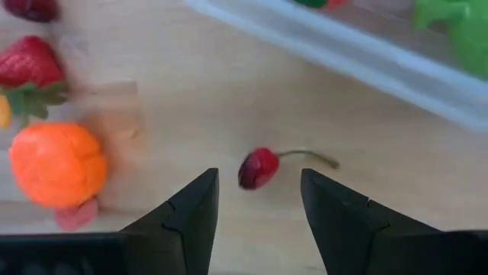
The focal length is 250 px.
If you flipped this picture across its horizontal axis, on which side of the lone cherry @ <259, 167> would the tupperware @ <344, 46> be: left or right? Answer: right
Which way should the tupperware @ <344, 46> slide to reach the nearer side edge of the photo, left or right? Answer: right
